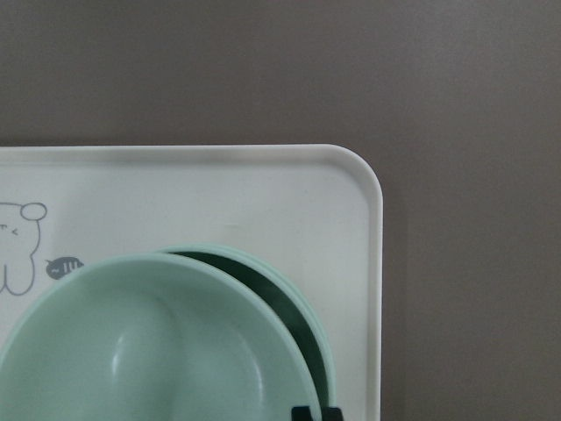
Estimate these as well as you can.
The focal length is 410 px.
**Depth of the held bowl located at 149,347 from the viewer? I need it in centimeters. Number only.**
21.0

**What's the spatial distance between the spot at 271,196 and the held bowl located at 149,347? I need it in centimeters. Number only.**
10.9

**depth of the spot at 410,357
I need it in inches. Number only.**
9.5

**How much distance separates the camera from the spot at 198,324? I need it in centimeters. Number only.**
21.2

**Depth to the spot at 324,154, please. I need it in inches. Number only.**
9.6

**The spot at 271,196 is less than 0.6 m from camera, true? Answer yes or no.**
Yes.

